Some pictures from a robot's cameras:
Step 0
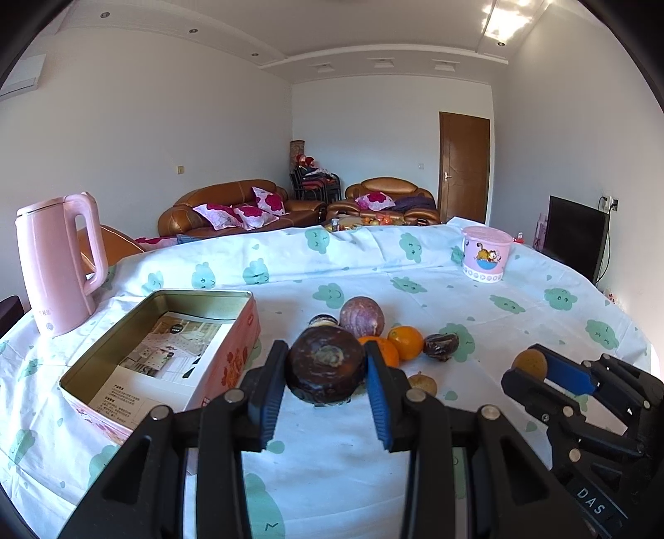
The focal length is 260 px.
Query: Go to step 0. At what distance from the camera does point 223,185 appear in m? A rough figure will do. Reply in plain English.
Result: Looking through the camera, point 223,185 is about 2.6 metres away.
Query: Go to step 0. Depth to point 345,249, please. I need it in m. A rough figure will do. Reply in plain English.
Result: In camera coordinates, point 345,249 has a depth of 0.4 metres.
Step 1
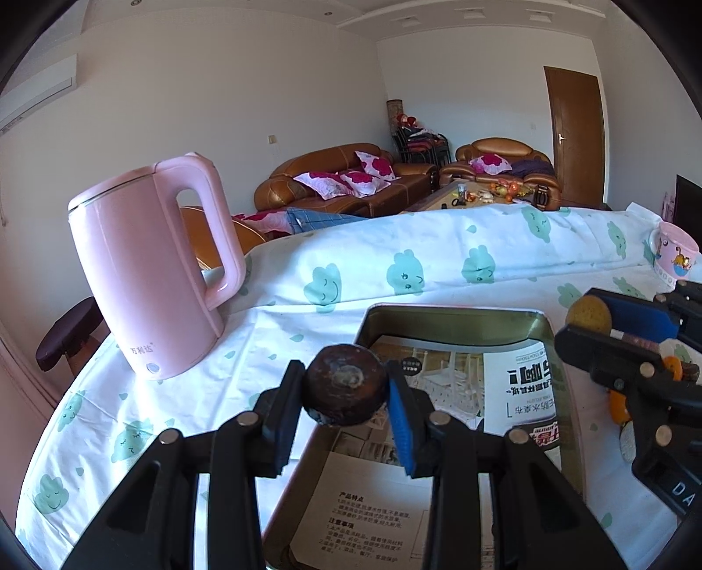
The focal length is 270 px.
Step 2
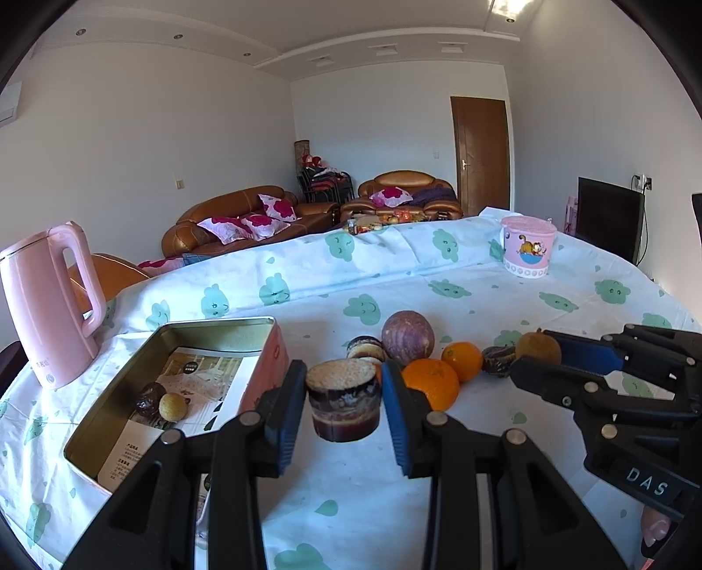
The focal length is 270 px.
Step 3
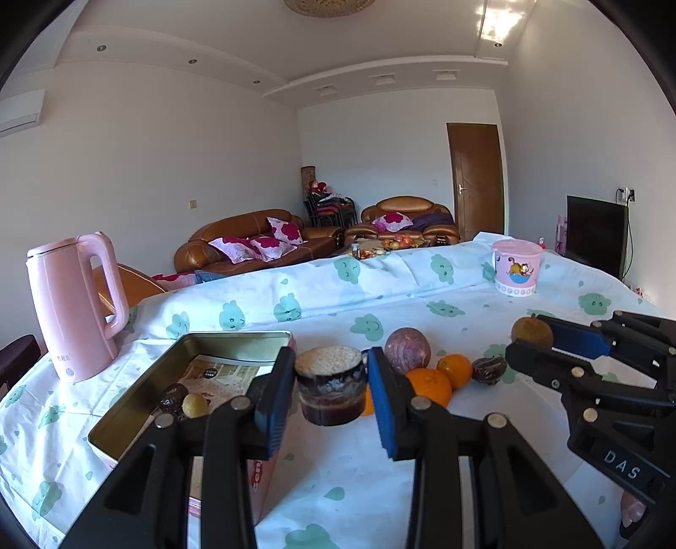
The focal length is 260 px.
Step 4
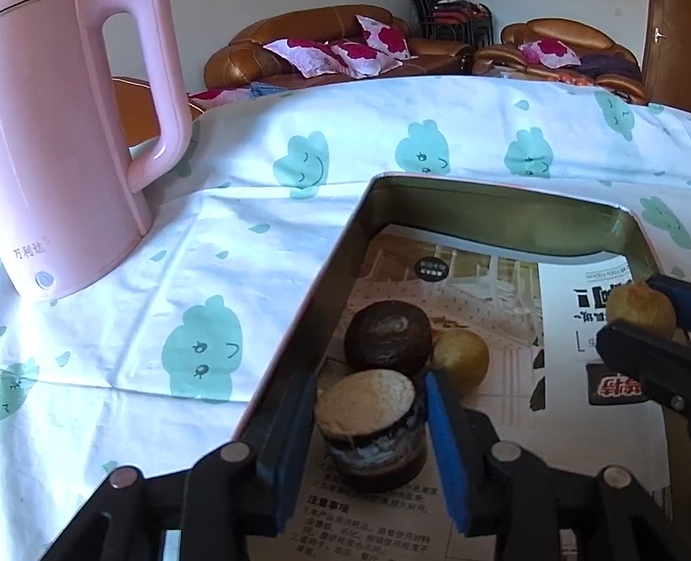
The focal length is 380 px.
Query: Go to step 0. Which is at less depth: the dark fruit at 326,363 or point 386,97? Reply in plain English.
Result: Out of the dark fruit at 326,363 and point 386,97, closest to the camera is the dark fruit at 326,363.
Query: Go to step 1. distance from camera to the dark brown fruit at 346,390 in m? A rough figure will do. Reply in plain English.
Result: By my estimate, the dark brown fruit at 346,390 is 0.1 metres from the camera.
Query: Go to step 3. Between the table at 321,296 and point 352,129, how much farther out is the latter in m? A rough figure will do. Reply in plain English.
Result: The distance from the camera to point 352,129 minus the distance to the table at 321,296 comes out to 3.4 metres.
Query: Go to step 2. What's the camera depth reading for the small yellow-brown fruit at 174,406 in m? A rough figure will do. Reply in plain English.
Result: The small yellow-brown fruit at 174,406 is at a depth of 0.2 metres.
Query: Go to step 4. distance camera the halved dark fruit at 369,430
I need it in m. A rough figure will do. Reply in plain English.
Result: Measured from the camera, the halved dark fruit at 369,430 is 0.1 metres away.
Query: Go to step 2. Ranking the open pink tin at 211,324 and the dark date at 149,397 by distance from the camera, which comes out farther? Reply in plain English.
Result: Comparing the dark date at 149,397 and the open pink tin at 211,324, the more distant object is the open pink tin.
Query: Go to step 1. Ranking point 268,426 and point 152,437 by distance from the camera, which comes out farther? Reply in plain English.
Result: In terms of distance to the camera, between point 268,426 and point 152,437 the larger belongs to point 152,437.
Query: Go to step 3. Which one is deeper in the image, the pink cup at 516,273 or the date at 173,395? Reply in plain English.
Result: Comparing the date at 173,395 with the pink cup at 516,273, the object at greater depth is the pink cup.
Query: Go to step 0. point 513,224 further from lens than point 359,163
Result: no
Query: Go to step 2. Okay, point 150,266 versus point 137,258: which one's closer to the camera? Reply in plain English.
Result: In the comparison between point 150,266 and point 137,258, the closer to the camera is point 150,266.
